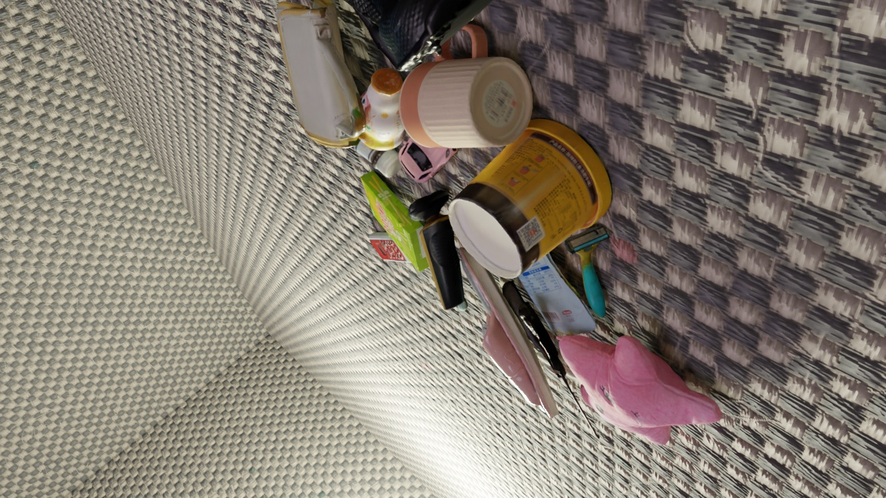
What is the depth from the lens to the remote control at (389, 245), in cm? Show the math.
Edges: (375, 232), (398, 261)
Actual span across the view ≈ 6.4 cm
Span in the image = √((398 − 375)² + (261 − 232)²) = 37 px
Focal length ≈ 640 px
Distance = focal length × actual span ÷ span in the image = 640 × 6.4 ÷ 37 = 110.7 cm
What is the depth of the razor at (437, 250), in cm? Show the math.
Edges: (429, 194), (448, 310)
Actual span across the view ≈ 15.6 cm
Span in the image = √((448 − 429)² + (310 − 194)²) = 118 px
Distance = focal length × actual span ÷ span in the image = 640 × 15.6 ÷ 118 = 84.6 cm
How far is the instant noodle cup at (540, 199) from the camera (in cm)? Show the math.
Edges: (475, 259), (590, 145)
Actual span across the view ≈ 15.3 cm
Span in the image = √((590 − 475)² + (259 − 145)²) = 162 px
Distance = focal length × actual span ÷ span in the image = 640 × 15.3 ÷ 162 = 60.4 cm
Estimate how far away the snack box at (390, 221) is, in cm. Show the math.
Edges: (360, 177), (428, 265)
Actual span across the view ≈ 16.6 cm
Span in the image = √((428 − 360)² + (265 − 177)²) = 111 px
Distance = focal length × actual span ÷ span in the image = 640 × 16.6 ÷ 111 = 95.7 cm
